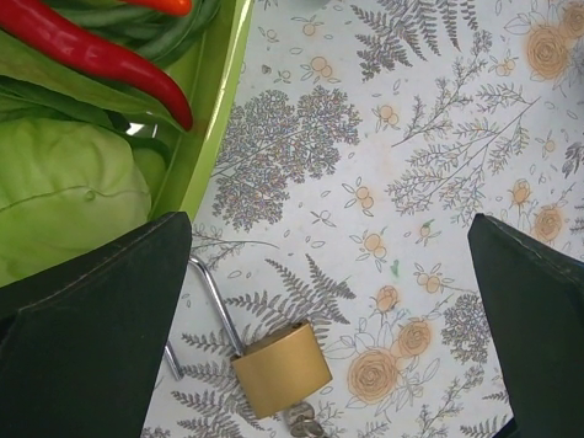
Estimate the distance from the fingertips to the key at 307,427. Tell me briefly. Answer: About 24.9 cm.
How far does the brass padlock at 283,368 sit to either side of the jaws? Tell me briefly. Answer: For the brass padlock at 283,368: 3.2 cm to the left.
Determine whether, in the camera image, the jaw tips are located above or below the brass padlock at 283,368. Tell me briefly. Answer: The jaw tips appear above the brass padlock at 283,368 in the camera image.
